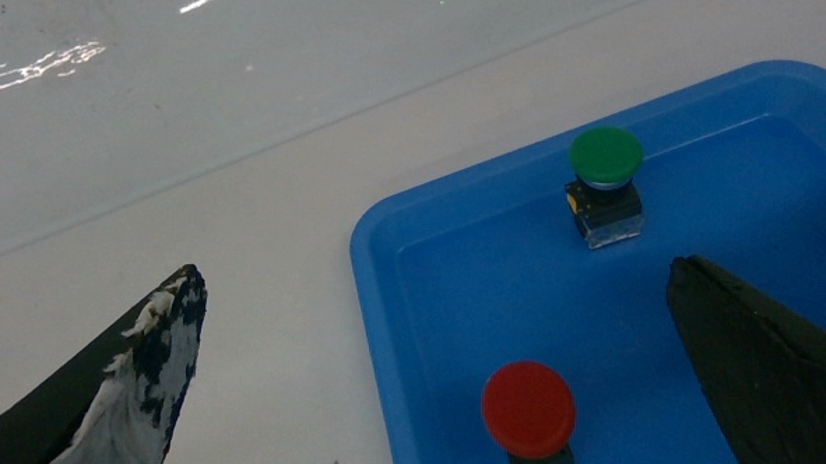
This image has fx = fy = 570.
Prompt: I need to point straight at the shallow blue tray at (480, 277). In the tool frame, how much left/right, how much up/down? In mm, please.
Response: It's 51 mm right and 176 mm down.

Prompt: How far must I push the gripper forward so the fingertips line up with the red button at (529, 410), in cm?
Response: 7 cm from the fingertips.

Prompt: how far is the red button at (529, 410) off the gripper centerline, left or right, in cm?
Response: Just about 5 cm right.

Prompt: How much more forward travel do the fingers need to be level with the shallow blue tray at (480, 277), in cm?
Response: I'd say 19 cm.

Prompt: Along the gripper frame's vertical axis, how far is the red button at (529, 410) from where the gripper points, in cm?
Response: The gripper should go 13 cm down.

